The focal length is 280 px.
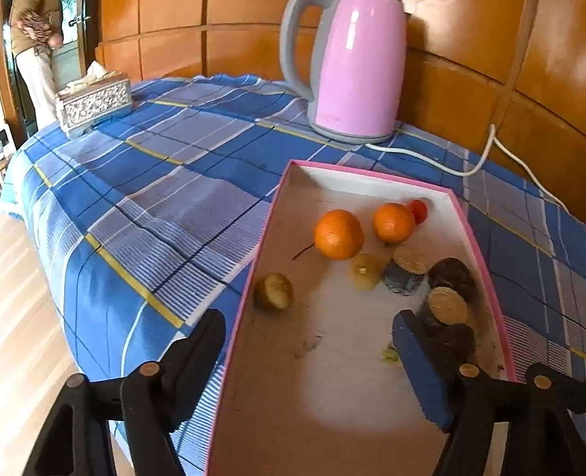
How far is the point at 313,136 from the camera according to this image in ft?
1.321

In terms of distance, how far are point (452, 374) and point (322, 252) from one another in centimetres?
15.7

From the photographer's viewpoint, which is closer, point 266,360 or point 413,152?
point 266,360

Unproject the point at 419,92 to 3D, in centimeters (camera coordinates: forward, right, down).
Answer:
(45.6, 24.7, -29.1)

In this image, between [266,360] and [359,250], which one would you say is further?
[359,250]

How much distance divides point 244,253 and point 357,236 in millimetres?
95

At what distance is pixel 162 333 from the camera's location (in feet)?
0.582

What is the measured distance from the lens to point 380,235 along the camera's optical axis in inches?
9.39

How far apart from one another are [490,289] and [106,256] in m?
0.339

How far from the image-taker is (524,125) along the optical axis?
0.364 m

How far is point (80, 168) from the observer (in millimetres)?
325

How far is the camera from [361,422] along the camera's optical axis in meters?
0.140

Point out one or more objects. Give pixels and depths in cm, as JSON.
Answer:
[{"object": "blue plaid cloth", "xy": [151, 203], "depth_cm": 27.6}]

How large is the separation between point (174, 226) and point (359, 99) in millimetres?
294

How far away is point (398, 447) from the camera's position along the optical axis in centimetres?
12.6

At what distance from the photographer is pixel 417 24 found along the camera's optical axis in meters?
0.368

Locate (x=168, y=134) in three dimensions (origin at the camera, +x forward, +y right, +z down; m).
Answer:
(0.407, -0.208, -0.171)

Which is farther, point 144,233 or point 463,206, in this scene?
point 463,206
